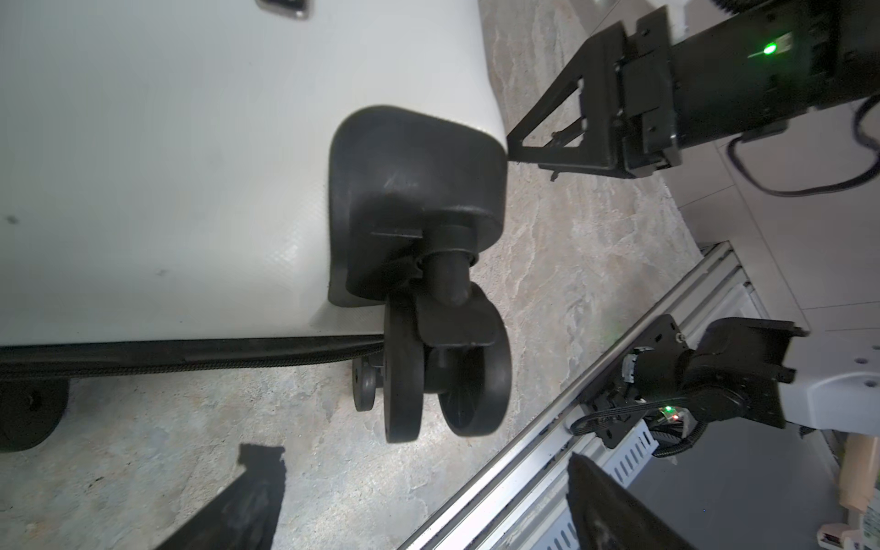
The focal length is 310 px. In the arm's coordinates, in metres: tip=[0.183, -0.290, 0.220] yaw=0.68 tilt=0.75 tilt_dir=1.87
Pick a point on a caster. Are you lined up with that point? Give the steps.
Caster: pixel (365, 367)
Going straight down, the gripper lands at: (352, 401)
Offset right in the picture ≈ 0.006 m
Offset up in the picture ≈ 0.026 m
Picture right, in the arm's axes = (cos(yaw), sin(yaw)) = (cos(0.68), sin(0.68)) = (0.778, 0.629)
Picture up, in the arm's axes = (-sin(yaw), cos(yaw)) = (-0.629, 0.778)
Move = offset right × picture right + offset up × picture up = 0.006 × (0.778, 0.629) + 0.026 × (-0.629, 0.778) = (-0.012, 0.024) m
Target = tip + move = (0.183, -0.290) + (-0.012, 0.024) = (0.171, -0.266) m
Length of the move = √((-0.012)² + 0.024²) = 0.027 m
Lined up (within 0.02 m)? 0.027 ≥ 0.02, so no
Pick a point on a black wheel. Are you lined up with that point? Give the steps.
Black wheel: pixel (404, 348)
Going straight down, the gripper lands at: (352, 401)
Offset right in the picture ≈ -0.005 m (measured parallel to the ground, though from here the point appears right of the landing spot)
Offset up in the picture ≈ 0.034 m
Picture right, in the arm's axes = (cos(yaw), sin(yaw)) = (cos(0.68), sin(0.68)) = (0.778, 0.629)
Picture up, in the arm's axes = (-sin(yaw), cos(yaw)) = (-0.629, 0.778)
Move = offset right × picture right + offset up × picture up = -0.005 × (0.778, 0.629) + 0.034 × (-0.629, 0.778) = (-0.025, 0.023) m
Target = tip + move = (0.183, -0.290) + (-0.025, 0.023) = (0.158, -0.267) m
Length of the move = √((-0.025)² + 0.023²) = 0.034 m
Lined up (within 0.02 m)? 0.034 ≥ 0.02, so no
